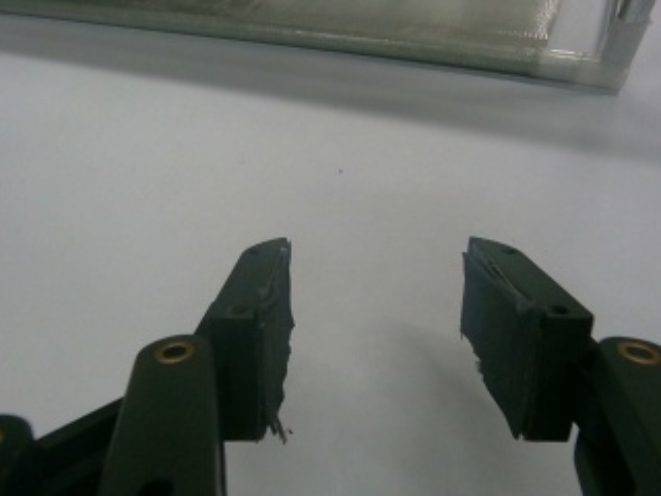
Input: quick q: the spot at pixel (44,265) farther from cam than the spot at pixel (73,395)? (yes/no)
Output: Yes.
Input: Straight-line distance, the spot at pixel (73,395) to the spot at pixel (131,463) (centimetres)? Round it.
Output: Measured in 3D, the distance from the spot at pixel (73,395) to the spot at pixel (131,463) is 10 cm.
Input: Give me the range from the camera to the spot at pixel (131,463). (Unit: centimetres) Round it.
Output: The spot at pixel (131,463) has a depth from the camera of 5 cm.
